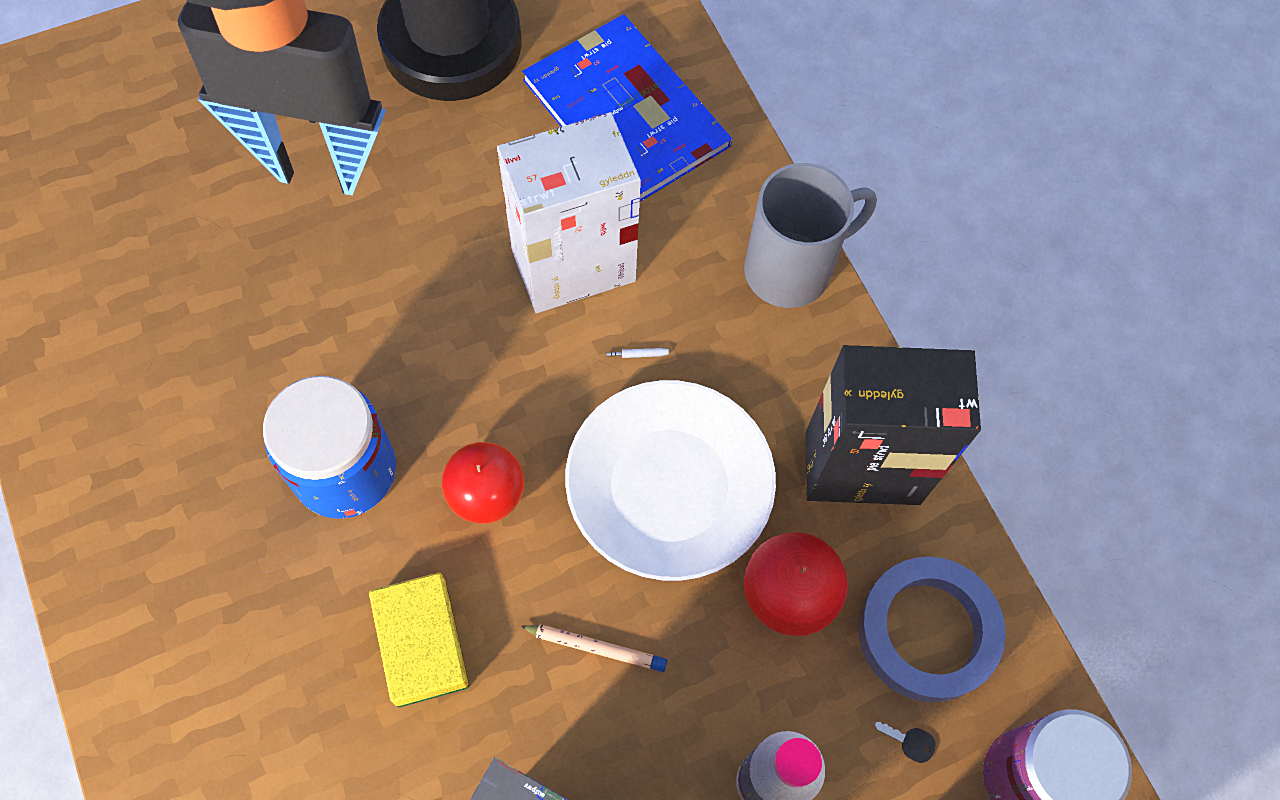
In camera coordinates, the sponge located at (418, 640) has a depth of 93 cm.
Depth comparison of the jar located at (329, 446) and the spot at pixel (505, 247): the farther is the spot at pixel (505, 247).
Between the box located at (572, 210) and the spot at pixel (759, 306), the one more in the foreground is the box located at (572, 210).
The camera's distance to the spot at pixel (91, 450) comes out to 102 cm.
